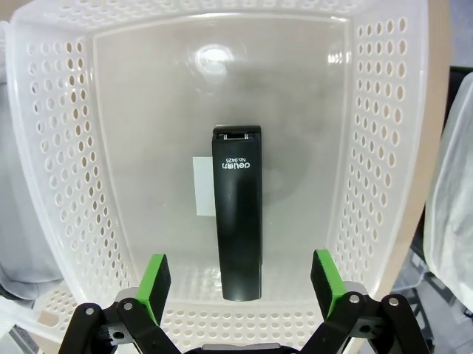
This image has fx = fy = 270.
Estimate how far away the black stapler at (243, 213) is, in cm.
16.4
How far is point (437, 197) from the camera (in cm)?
30.4
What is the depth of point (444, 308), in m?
1.038
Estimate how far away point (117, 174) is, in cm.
20.1
